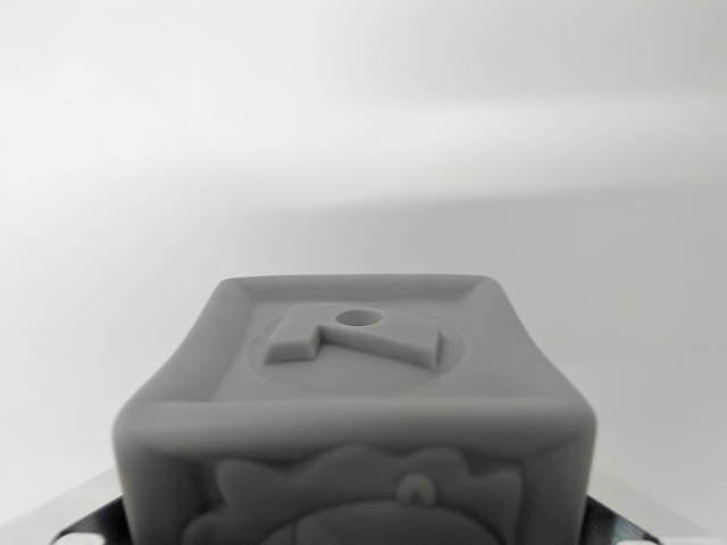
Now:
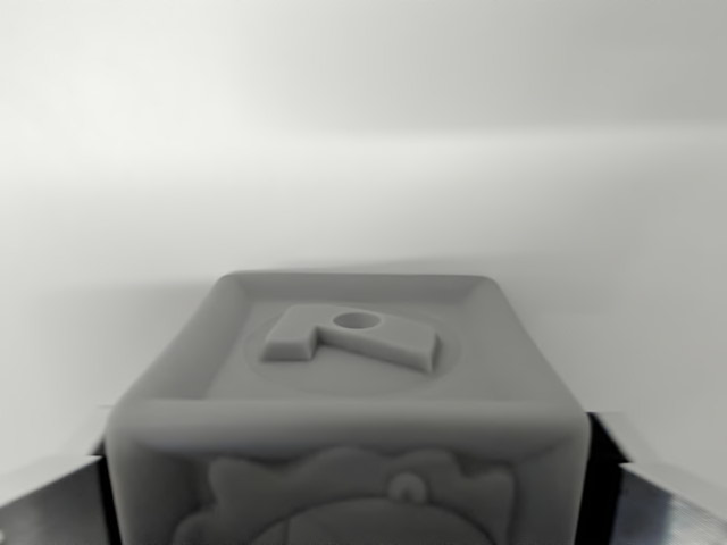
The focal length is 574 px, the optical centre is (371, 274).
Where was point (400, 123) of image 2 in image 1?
[390, 122]
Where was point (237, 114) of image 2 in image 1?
[289, 117]
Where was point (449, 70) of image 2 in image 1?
[420, 90]
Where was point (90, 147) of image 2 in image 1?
[196, 137]
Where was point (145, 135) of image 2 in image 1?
[231, 130]
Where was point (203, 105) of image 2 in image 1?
[268, 111]
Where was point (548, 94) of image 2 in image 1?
[481, 105]
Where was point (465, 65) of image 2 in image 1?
[429, 87]
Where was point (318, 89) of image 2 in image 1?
[339, 101]
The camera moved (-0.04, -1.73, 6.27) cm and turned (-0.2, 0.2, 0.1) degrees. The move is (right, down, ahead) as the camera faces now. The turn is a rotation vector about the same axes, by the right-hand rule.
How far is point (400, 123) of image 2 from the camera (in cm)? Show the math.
In image 1: (390, 122)
Lens distortion: small
With the camera's turn undone = (390, 122) rotated by (0.2, -0.2, -0.1) degrees = (388, 120)
Parallax in x = 388 - 400 = -12 px
Pixels from centre = 388 - 371 = 17 px
Depth = (focal length * move right - pixels from centre * move ahead) / parallax = (574 * (-0.04) - 17 * 6.27) / (-12) = (-22.96 - 106.59) / (-12) = -129.55 / (-12) = 10.8 cm
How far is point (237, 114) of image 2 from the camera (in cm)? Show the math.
In image 1: (289, 117)
Lens distortion: small
With the camera's turn undone = (289, 117) rotated by (0.2, -0.2, -0.1) degrees = (287, 115)
Parallax in x = 287 - 237 = 50 px
Pixels from centre = 287 - 371 = -84 px
Depth = (focal length * move right - pixels from centre * move ahead) / parallax = (574 * (-0.04) - (-84) * 6.27) / 50 = (-22.96 - (-526.68)) / 50 = 503.72 / 50 = 10.1 cm
